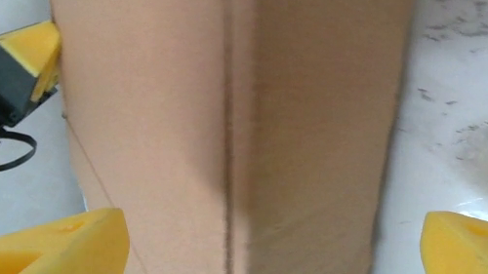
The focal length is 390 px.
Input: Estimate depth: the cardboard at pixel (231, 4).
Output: Around 7.2 cm.
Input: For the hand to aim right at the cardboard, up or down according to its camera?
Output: Move up in the image.
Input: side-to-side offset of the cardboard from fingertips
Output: Roughly 0.8 cm to the left for the cardboard.
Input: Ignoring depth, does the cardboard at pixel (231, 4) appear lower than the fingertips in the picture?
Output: No.
